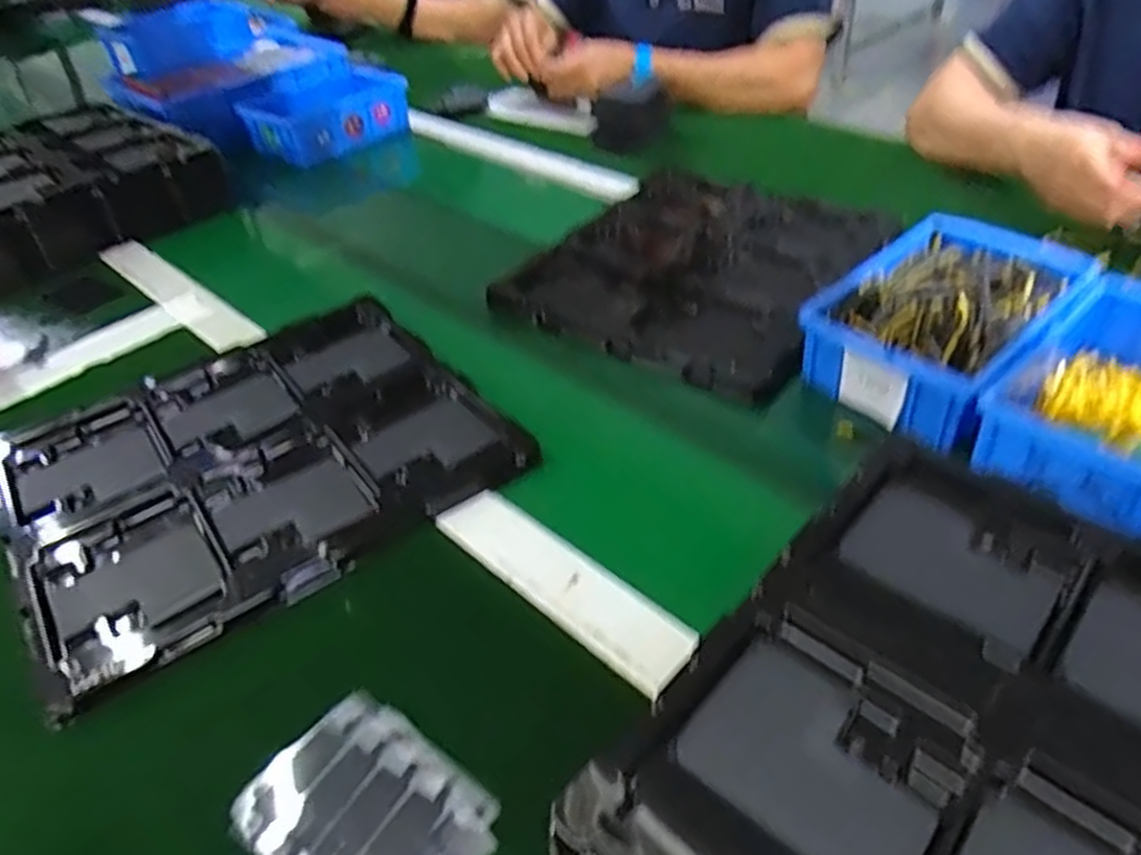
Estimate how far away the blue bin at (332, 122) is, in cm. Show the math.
Edges: (250, 142), (406, 88)
Physical span ≈ 23.2 cm
Span in pixels = sqrt((406 - 250)^2 + (142 - 88)^2) = 165 px
Focal length ≈ 780 px
Distance from the camera = focal length * physical span / span in pixels = 780 * 23.2 / 165 = 109.7 cm
